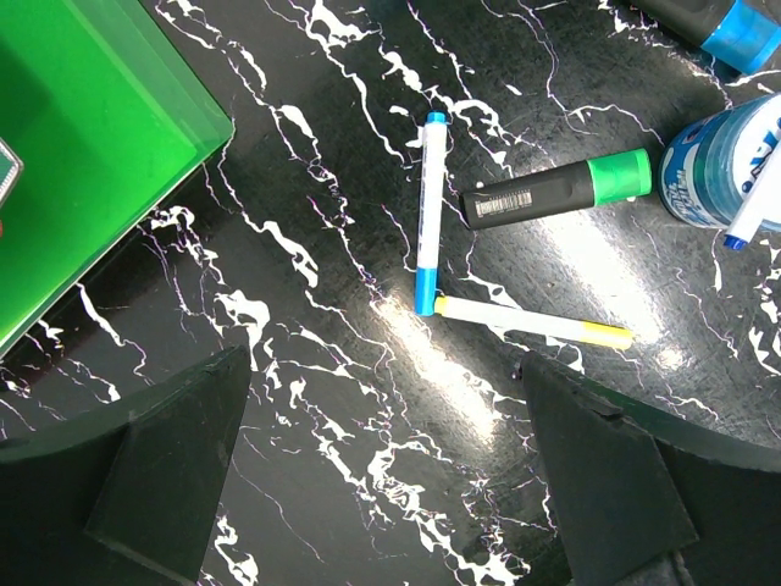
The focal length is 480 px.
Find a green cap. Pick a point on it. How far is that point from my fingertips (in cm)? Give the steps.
Where the fingertips would meet: at (386, 359), depth ≈ 14.9 cm
Green cap: at (622, 176), depth ≈ 26.8 cm
Ahead = object depth - fingertip depth = 26.8 - 14.9 = 11.9 cm
Right of the fingertips ≈ 13.3 cm
Down from the fingertips ≈ -8.8 cm
Straight-line distance = √(ahead² + right² + down²) = √(11.9² + 13.3² + (-8.8)²) = 19.9 cm
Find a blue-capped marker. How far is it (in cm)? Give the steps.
Pixel: (435, 131)
Edge pixels: (426, 315), (436, 112)
Apparent size = √((436 - 426)² + (315 - 112)²) = 203 px
Real size ≈ 12.3 cm
Depth = focal length × real size / apparent size = 480 × 12.3 / 203 = 29.1 cm
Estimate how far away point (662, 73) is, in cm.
27.2
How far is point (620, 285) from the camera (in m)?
0.29
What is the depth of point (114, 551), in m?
0.08
